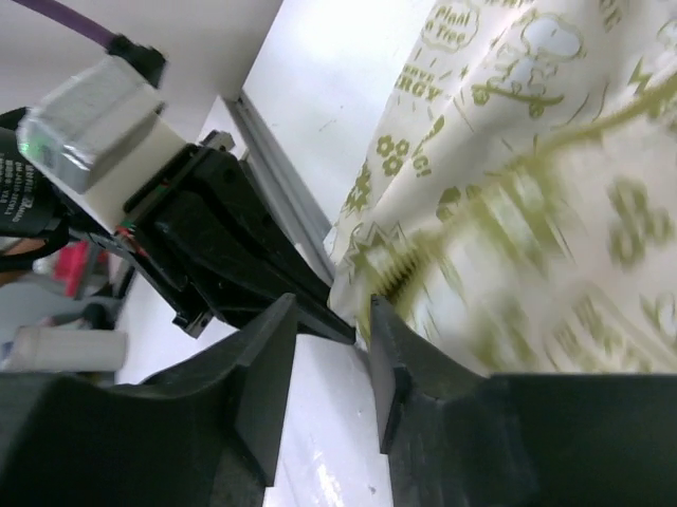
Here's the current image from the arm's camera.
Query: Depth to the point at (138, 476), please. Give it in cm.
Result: 5.1 cm
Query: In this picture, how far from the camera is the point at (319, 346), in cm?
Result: 37.9 cm
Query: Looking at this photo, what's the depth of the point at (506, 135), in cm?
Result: 22.4 cm
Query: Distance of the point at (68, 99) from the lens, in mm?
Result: 141 mm
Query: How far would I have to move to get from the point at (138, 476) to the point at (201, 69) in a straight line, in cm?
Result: 71.1 cm
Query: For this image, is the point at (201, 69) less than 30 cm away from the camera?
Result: no
